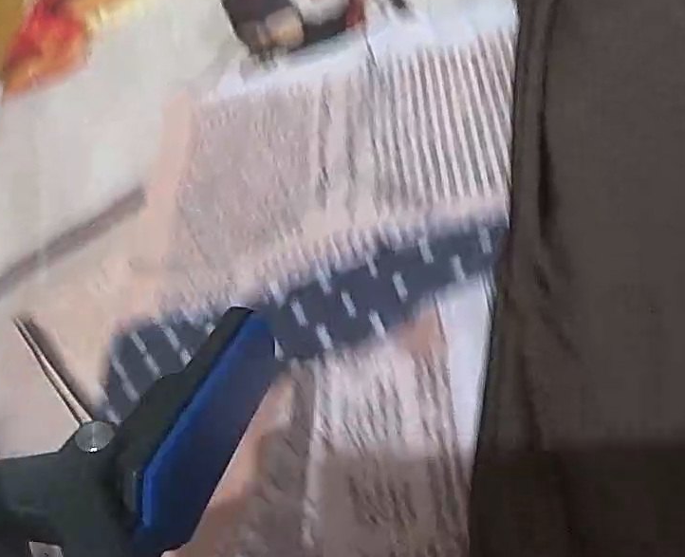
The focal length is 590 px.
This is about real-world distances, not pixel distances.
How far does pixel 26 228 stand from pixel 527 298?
238 millimetres

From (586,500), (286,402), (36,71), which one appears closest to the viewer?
(586,500)

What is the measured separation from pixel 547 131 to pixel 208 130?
0.146 meters

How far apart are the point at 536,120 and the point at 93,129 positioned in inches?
8.28

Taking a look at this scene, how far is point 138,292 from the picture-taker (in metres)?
0.211

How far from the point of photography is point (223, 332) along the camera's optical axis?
112mm

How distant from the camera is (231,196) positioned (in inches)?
8.43

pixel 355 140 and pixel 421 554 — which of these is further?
pixel 355 140

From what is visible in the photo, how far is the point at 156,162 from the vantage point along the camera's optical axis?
24.4cm

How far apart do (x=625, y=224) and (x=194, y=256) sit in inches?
5.66

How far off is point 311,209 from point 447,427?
0.284 ft

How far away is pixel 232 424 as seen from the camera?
0.104 meters

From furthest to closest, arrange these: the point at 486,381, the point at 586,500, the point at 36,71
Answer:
the point at 36,71
the point at 486,381
the point at 586,500

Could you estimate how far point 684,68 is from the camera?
149 mm

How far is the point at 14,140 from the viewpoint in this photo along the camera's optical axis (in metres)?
0.278

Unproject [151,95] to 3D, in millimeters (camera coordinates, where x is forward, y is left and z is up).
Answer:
(260, 95, 81)

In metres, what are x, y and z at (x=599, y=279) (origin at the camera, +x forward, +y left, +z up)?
(0.132, -0.062, -0.002)

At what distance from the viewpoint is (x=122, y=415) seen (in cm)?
18.4

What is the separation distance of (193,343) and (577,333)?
11.8 centimetres

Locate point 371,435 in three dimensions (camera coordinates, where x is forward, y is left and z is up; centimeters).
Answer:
(14.5, -0.6, -4.0)

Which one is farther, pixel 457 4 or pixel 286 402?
pixel 457 4

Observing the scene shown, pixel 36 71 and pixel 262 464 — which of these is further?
pixel 36 71

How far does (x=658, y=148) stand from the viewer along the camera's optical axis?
13.9cm
